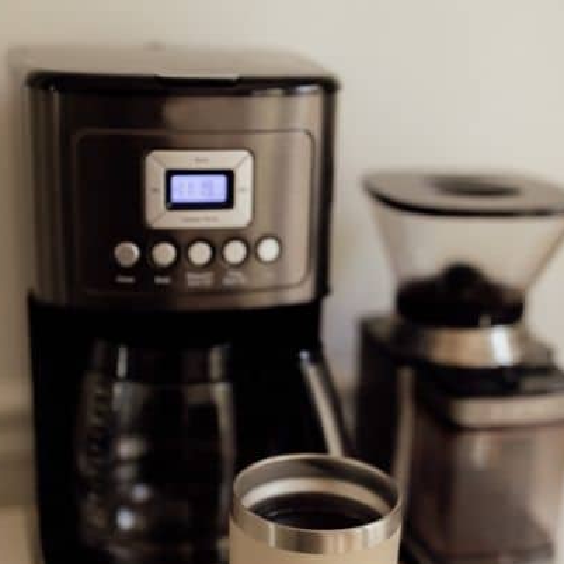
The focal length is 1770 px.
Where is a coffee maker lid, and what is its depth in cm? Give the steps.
Location: (167, 68)
Edges: (10, 62), (336, 79)
Size in the image = √((336 - 10)² + (79 - 62)²) = 326 px
Real size ≈ 18.4 cm
Depth = focal length × real size / size in the image = 1770 × 18.4 / 326 = 99.9 cm
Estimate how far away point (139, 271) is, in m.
0.99
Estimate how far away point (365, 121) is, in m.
1.24
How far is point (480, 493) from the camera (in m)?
1.14
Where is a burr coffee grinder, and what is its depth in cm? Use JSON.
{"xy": [467, 376], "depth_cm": 112.2}
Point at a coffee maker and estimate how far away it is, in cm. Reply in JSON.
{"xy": [171, 321], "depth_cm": 106.1}
